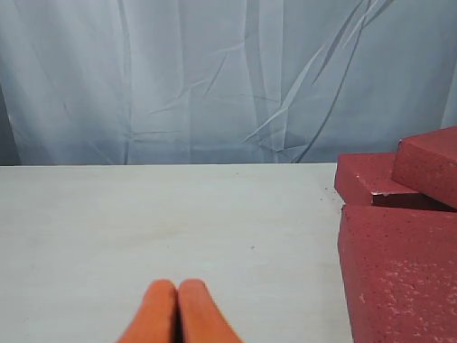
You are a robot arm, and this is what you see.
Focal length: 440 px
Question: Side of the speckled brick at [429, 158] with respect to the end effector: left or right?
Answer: To line up with the speckled brick at [429, 158], the gripper must shift right.

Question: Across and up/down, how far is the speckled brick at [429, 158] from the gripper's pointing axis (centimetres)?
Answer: To line the gripper up with the speckled brick at [429, 158] in its own frame, it should move 27 cm to the right and 6 cm down.

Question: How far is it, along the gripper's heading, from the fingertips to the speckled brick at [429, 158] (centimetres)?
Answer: For the fingertips to be even with the speckled brick at [429, 158], the arm must advance 35 cm.

